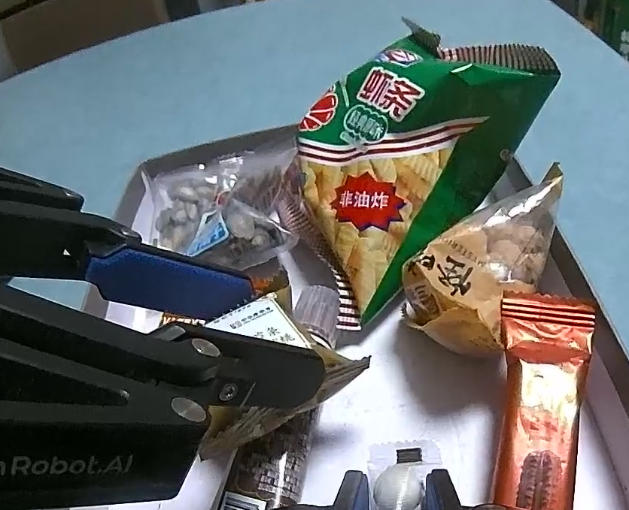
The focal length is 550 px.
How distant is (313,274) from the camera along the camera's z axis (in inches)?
9.90

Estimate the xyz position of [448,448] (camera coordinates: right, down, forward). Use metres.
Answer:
(0.046, 0.067, 0.183)

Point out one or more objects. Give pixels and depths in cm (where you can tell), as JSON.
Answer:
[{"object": "orange bar", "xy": [546, 392], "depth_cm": 16.6}, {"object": "small clear-wrapped candy", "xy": [397, 505]}]

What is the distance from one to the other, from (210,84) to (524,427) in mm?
417

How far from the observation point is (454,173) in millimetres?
234

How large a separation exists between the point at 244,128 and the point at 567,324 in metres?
0.288

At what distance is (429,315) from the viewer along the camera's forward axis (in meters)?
0.200

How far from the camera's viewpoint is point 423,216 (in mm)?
232

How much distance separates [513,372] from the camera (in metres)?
0.174

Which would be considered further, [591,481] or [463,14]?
[463,14]

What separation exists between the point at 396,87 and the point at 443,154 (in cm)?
3.5

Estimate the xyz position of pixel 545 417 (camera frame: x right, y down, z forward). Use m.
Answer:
(0.073, 0.050, 0.161)

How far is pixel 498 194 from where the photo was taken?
258 mm

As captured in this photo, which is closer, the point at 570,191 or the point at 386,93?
the point at 386,93

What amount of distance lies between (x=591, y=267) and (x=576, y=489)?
12.3cm

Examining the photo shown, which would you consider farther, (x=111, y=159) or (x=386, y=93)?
(x=111, y=159)

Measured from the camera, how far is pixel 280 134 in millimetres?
329

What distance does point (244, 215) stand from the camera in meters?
0.263
